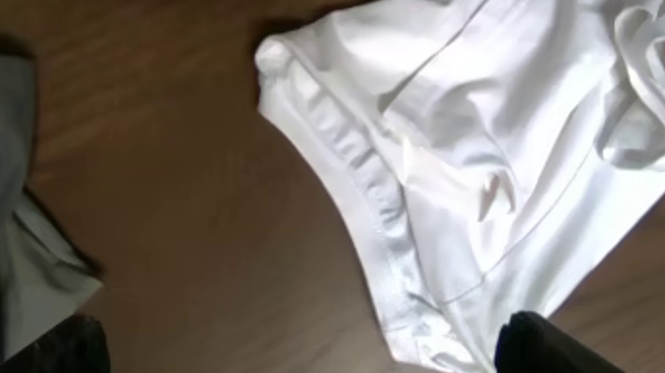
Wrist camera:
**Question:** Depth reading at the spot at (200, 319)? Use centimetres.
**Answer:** Approximately 39.9 centimetres.

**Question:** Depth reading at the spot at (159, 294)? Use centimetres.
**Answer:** Approximately 39.8 centimetres.

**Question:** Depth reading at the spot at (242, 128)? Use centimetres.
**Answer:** Approximately 40.1 centimetres.

